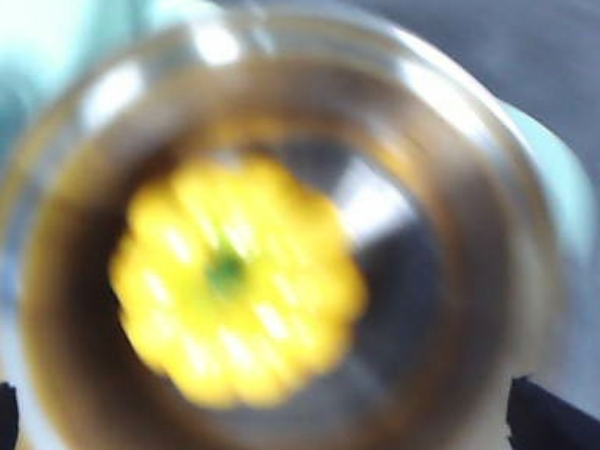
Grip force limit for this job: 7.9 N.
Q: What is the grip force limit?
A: The grip force limit is 7.9 N.
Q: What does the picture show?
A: A blurry view looking down into a shiny, round metal container with a yellow, ribbed, rounded object inside that has a green center.
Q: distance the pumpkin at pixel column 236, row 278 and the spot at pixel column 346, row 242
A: Estimated: 3 cm.
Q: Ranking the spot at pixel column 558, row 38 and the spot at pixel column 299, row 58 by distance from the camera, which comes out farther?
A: The spot at pixel column 558, row 38, I'd say.
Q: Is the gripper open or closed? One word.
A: Open
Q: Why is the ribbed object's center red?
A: The center of the ribbed object is green, not red.
